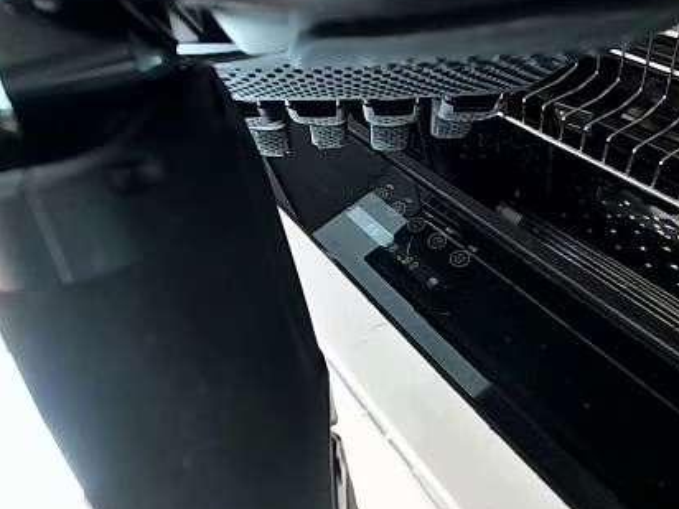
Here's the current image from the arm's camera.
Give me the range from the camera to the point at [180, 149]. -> Around 5.1 cm.
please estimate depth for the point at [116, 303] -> Around 5.1 cm.
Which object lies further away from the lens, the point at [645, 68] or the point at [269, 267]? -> The point at [645, 68].
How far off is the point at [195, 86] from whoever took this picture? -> Around 5.3 cm.
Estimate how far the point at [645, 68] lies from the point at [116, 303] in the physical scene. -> Around 44.6 cm.
